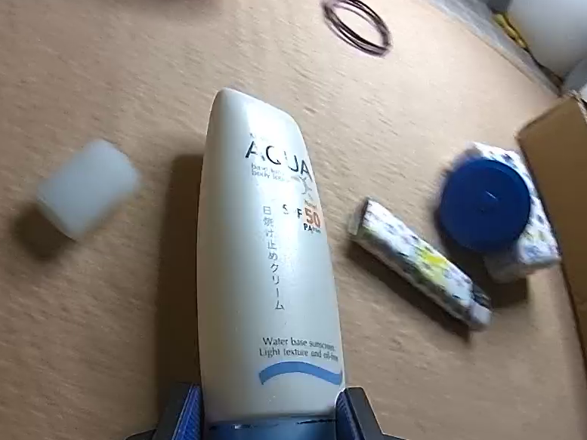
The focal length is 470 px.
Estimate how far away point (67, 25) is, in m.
0.159
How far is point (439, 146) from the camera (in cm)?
25.6
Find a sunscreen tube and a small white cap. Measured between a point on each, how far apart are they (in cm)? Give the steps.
Sunscreen tube: pixel (273, 378), depth ≈ 11.4 cm
Small white cap: pixel (97, 180), depth ≈ 13.2 cm
Offset in the image plane ≈ 7.6 cm
Depth offset = 13.2 - 11.4 = 1.8 cm
Total distance = sqrt(offset in the image plane^2 + depth offset^2) = sqrt(7.6^2 + 1.8^2) = 7.8 cm
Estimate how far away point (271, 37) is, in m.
0.216
